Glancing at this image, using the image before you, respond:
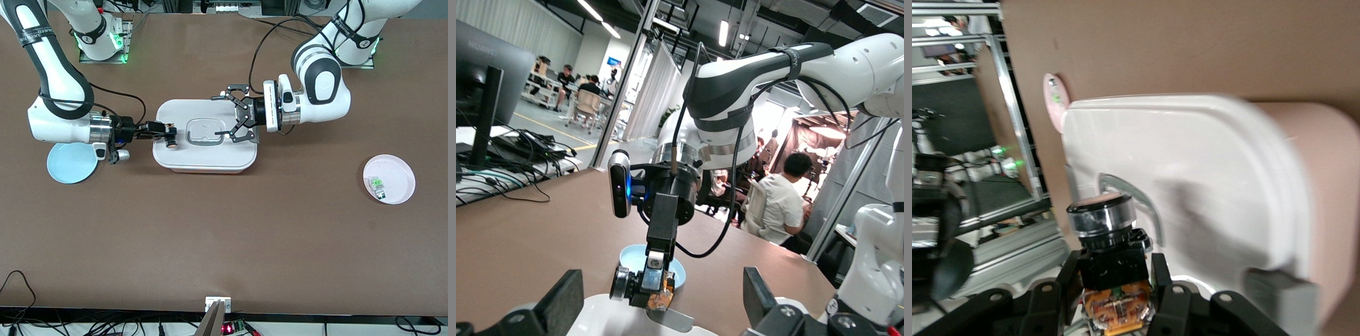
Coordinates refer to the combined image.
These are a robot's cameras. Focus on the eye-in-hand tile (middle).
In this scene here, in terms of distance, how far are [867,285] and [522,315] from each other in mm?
746

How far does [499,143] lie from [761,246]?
1.222m

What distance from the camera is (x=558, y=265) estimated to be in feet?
2.007

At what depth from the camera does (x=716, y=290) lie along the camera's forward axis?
773mm

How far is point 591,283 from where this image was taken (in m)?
0.600

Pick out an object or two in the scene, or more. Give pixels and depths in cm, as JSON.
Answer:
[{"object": "switch", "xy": [659, 299], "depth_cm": 34.4}]

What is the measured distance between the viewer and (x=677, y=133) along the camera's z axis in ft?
1.490

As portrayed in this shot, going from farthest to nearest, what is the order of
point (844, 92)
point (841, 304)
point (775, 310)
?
point (841, 304)
point (844, 92)
point (775, 310)

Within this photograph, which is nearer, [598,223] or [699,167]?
[699,167]

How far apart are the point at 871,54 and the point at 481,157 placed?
109.1 centimetres

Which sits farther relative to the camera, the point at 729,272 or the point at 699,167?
the point at 729,272

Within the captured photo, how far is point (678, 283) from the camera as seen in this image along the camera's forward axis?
705mm

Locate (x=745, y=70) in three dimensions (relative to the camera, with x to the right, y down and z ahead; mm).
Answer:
(96, -153, 411)

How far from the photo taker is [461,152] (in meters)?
0.916

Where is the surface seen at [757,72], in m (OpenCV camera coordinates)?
(0.116, -0.152, 0.416)

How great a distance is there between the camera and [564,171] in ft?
4.121

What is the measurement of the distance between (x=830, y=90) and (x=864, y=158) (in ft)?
3.178

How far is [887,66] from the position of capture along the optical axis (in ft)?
1.478
